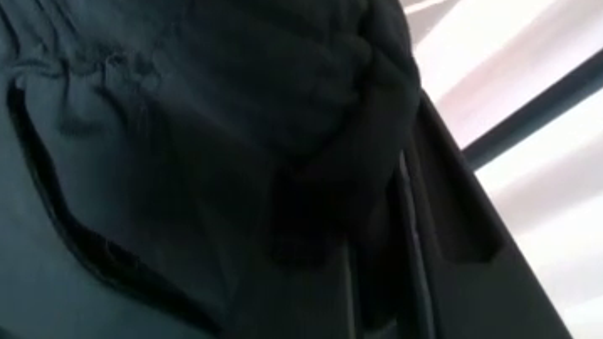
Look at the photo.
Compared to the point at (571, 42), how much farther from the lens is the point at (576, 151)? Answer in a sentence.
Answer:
Depth difference is 4.5 inches.
